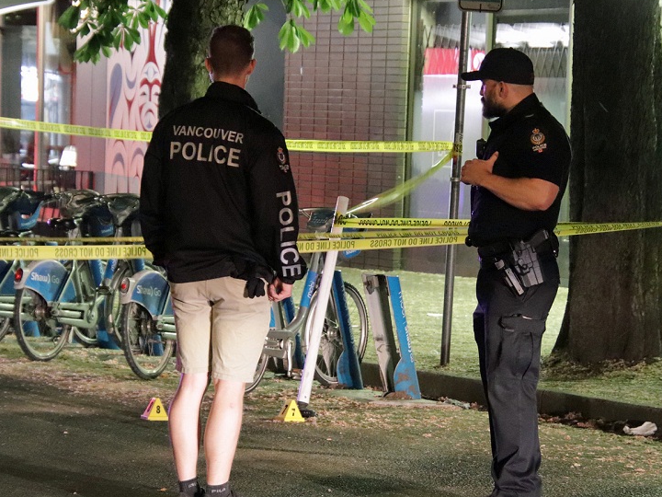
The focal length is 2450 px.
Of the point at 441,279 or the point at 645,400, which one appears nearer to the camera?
the point at 645,400

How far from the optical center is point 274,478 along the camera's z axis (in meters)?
11.3

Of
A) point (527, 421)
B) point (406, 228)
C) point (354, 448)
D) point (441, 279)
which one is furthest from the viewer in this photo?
point (441, 279)

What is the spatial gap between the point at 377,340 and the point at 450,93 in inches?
520

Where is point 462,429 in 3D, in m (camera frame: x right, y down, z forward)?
(0.75, 1.02, 13.90)

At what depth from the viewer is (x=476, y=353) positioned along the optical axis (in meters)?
18.4

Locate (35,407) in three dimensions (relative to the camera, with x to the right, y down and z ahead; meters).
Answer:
(-1.75, 0.94, 14.55)

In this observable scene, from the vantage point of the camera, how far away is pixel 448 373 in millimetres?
16537

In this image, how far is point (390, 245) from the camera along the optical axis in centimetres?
1416

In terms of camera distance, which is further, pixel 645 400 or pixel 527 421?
pixel 645 400

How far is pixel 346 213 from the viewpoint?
592 inches

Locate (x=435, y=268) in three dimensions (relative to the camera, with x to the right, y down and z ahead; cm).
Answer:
(125, 24, 2933)

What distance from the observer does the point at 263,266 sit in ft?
31.2

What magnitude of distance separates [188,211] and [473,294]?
1669 cm

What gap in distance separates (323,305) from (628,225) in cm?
186

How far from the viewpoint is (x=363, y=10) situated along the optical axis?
21.7 meters

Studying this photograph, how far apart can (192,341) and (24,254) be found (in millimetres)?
2921

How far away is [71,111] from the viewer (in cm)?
4139

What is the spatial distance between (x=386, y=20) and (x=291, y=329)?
1363 cm

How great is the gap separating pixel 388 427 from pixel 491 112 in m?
3.97

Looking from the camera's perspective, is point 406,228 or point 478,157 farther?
point 406,228

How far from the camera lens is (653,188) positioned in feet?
54.4

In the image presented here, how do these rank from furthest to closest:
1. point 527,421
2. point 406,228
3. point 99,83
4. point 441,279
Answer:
point 99,83 > point 441,279 > point 406,228 > point 527,421
